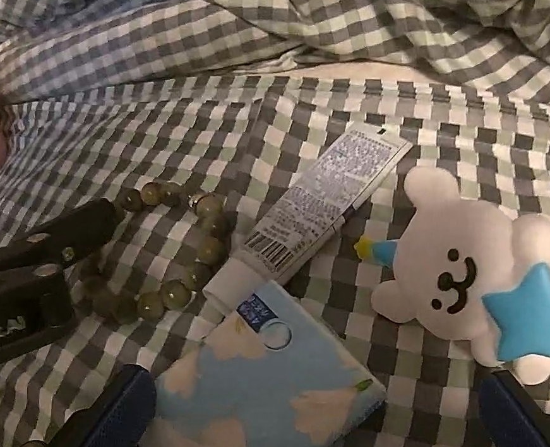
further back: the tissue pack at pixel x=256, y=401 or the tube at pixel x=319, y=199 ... tube
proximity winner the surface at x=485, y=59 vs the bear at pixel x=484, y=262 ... bear at pixel x=484, y=262
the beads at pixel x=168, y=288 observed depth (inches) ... 6.0
